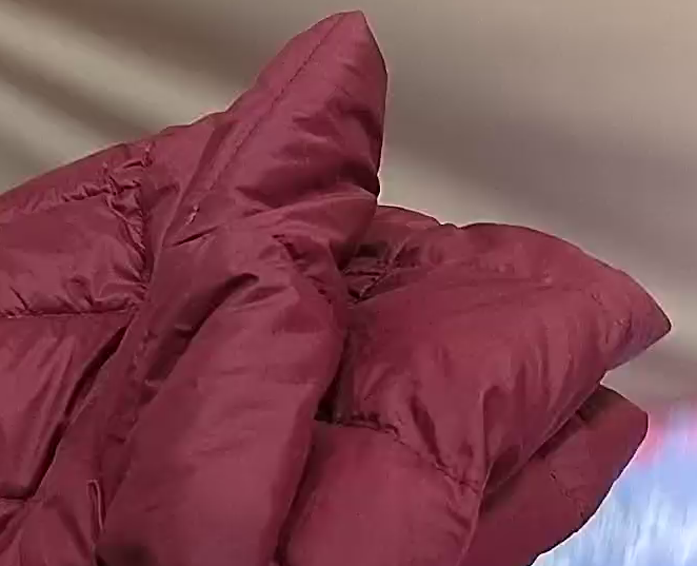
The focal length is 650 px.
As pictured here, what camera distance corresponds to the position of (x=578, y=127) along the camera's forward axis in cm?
40.1

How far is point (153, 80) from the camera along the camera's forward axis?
1.407 ft

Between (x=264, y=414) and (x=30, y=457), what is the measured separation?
8.8 centimetres

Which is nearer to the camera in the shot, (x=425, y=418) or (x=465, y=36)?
(x=425, y=418)

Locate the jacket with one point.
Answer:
[176, 391]

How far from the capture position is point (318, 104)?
0.438ft

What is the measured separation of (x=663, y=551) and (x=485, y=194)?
9.71 inches

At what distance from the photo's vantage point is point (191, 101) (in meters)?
0.430

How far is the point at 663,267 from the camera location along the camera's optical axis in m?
0.431

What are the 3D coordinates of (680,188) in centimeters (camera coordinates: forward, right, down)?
(40.7, 23.1, -7.7)

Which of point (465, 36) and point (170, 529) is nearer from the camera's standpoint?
point (170, 529)

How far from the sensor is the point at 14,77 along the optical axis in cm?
44.5

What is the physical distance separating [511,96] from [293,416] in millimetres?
358

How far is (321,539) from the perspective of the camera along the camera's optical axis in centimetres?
8.3

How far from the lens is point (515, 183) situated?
0.426 meters

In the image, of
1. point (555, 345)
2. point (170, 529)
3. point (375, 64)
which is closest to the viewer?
point (170, 529)

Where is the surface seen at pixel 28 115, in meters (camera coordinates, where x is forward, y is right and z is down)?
(0.456, -0.236, -0.142)

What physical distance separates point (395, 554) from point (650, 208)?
40.1 cm
